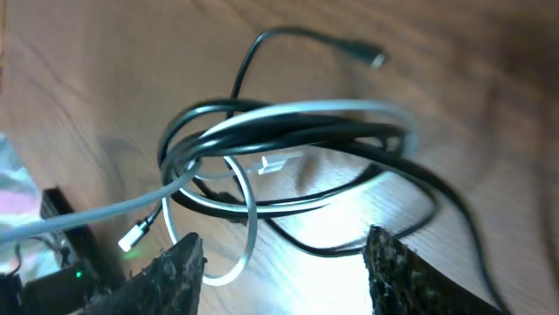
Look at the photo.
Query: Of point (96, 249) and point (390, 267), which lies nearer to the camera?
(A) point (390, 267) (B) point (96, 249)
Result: (A) point (390, 267)
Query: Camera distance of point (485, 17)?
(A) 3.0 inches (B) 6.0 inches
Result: (B) 6.0 inches
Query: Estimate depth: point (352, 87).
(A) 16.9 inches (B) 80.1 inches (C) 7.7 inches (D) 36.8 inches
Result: (C) 7.7 inches
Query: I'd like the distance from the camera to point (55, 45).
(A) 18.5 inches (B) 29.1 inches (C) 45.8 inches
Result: (A) 18.5 inches
